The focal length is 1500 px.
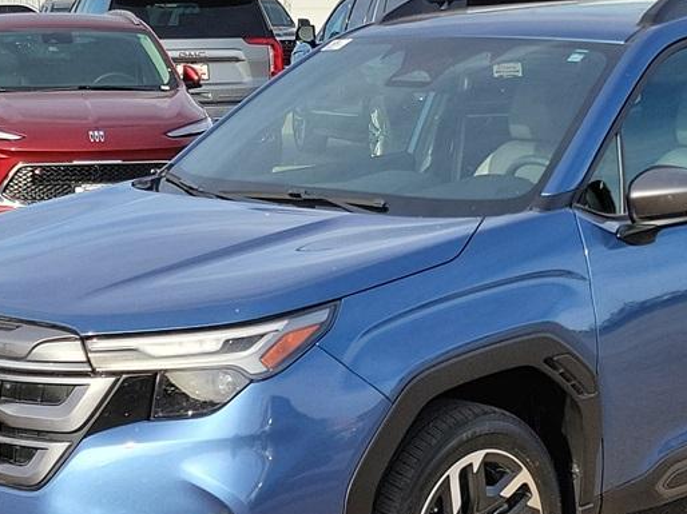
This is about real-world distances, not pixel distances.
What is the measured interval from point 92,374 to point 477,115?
1.64 meters

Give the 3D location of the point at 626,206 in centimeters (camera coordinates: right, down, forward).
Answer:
(81, -15, 429)

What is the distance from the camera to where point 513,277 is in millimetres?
3925

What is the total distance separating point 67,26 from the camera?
11641 millimetres

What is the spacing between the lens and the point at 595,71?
450 centimetres

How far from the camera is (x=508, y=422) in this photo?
3917 millimetres

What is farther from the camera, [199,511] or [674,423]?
[674,423]

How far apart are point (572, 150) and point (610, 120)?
181 millimetres

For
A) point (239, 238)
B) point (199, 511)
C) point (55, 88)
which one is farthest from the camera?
point (55, 88)

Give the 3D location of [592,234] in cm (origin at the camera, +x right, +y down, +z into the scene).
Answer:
(69, -6, 415)

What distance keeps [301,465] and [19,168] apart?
6.43 m

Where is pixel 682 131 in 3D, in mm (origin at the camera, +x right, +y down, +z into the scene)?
(1042, -387, 4574)

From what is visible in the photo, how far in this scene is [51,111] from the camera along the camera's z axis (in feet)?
32.7

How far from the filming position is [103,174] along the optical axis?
9.59 metres

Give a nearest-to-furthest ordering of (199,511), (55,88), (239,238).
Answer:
(199,511) → (239,238) → (55,88)

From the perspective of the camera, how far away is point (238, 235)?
4.10 meters

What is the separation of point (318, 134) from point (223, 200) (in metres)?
0.51

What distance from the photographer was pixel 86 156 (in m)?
9.52

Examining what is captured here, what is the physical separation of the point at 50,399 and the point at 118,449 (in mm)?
218

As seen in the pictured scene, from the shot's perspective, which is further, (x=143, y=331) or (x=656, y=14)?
(x=656, y=14)

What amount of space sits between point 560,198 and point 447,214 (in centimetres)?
32

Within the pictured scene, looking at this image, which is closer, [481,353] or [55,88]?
[481,353]

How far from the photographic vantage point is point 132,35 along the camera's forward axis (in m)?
11.6
